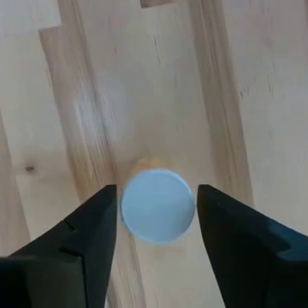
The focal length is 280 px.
1. Any idea how wide the white-capped orange vial seen at x=157, y=204 is? Tell me briefly.
Something like 27 millimetres.
